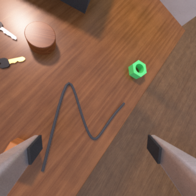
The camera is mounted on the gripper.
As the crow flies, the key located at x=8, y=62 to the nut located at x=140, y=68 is 29.8 centimetres.
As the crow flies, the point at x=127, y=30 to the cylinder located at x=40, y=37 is 23.0 centimetres.
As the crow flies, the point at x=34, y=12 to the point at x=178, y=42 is 155.7 centimetres.
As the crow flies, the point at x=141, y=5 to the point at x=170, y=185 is 135.7 centimetres.
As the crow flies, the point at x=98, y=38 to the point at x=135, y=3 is 17.9 centimetres.
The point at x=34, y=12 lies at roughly 26.4 centimetres from the camera.
